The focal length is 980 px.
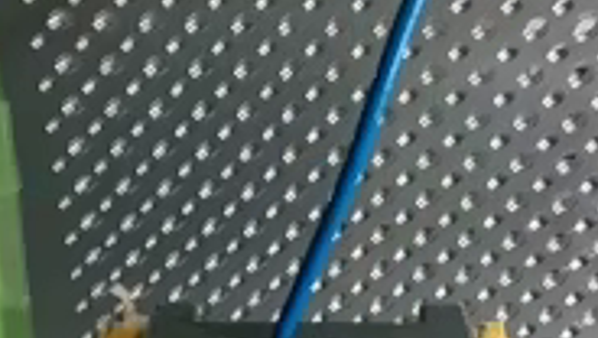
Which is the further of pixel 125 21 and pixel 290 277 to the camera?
pixel 290 277

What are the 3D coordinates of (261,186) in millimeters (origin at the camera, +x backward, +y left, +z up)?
(-449, 17, -8)

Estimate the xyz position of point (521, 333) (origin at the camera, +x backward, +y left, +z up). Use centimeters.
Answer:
(-47.4, -10.8, -8.0)

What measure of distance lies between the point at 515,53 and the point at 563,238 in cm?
9.3

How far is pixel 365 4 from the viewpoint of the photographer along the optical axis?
1.338 feet

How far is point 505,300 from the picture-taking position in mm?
463

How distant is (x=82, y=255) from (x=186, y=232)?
0.055 meters

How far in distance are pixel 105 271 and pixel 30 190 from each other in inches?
2.13

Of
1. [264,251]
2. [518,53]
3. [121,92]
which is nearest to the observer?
[518,53]

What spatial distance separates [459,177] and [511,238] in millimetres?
41

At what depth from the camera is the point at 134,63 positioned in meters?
0.428

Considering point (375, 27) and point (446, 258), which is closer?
point (375, 27)

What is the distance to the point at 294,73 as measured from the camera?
1.394ft

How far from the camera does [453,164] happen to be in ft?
1.420

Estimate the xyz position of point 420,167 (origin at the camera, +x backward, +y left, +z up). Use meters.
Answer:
(-0.437, -0.054, 0.001)

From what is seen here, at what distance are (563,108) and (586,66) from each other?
0.020 meters

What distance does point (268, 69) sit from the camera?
42.2 centimetres

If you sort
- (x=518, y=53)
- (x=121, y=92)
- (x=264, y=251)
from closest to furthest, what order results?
(x=518, y=53)
(x=121, y=92)
(x=264, y=251)

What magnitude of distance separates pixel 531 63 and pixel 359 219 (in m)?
0.105

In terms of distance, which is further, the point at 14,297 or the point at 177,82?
the point at 14,297

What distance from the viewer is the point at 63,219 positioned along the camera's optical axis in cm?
47.0

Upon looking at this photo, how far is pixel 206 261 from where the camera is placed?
47.2 centimetres

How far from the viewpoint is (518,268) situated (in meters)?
0.453
